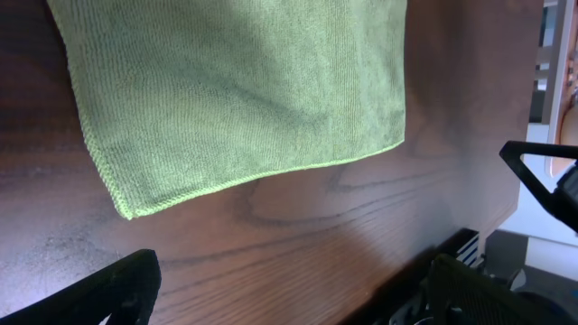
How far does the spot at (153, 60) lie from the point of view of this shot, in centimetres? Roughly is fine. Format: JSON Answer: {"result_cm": 16}
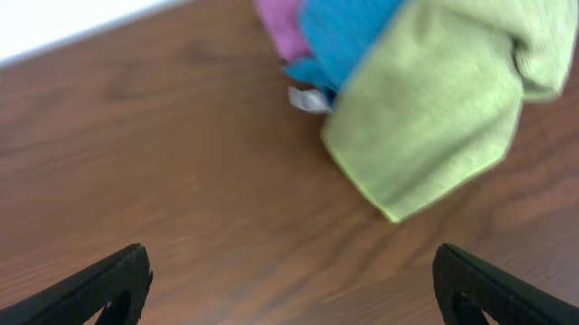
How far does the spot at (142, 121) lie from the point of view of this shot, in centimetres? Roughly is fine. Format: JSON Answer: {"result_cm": 30}
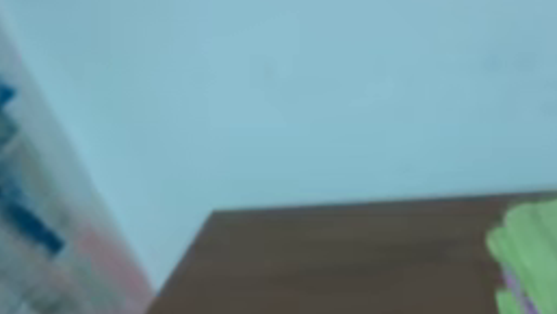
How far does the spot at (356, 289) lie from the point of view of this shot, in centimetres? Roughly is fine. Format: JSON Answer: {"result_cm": 76}
